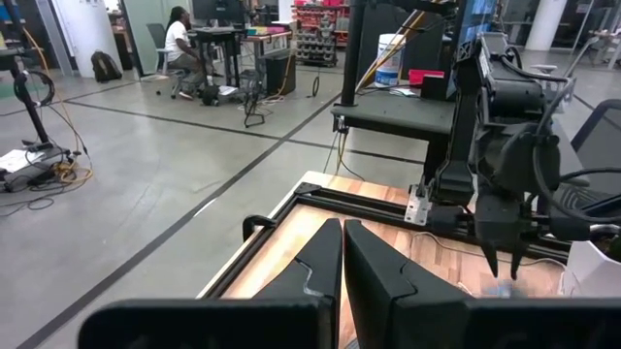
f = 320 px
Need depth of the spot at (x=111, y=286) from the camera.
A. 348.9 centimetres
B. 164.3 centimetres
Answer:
B.
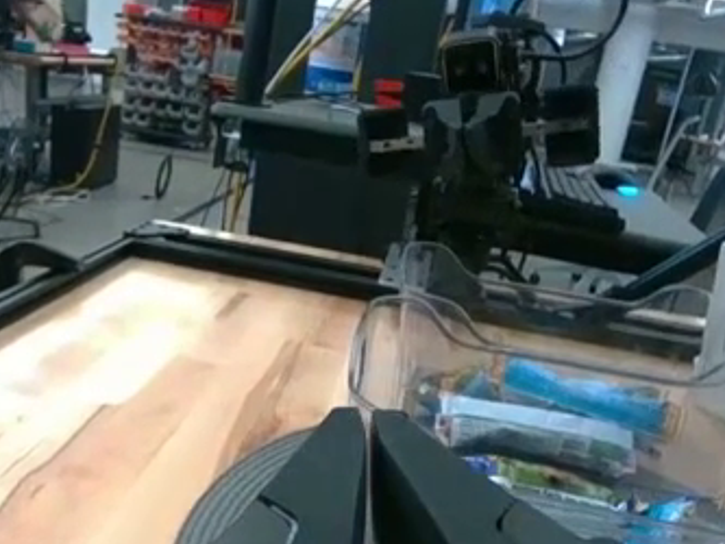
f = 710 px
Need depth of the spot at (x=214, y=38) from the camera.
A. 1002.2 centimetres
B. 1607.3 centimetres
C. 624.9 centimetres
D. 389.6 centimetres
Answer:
D.
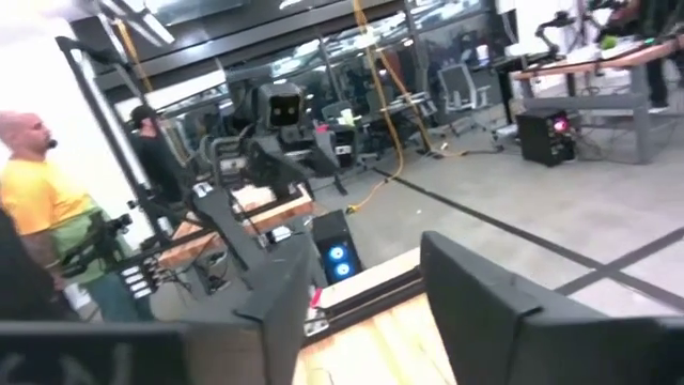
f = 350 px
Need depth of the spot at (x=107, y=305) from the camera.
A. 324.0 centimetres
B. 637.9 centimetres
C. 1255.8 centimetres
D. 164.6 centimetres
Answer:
D.
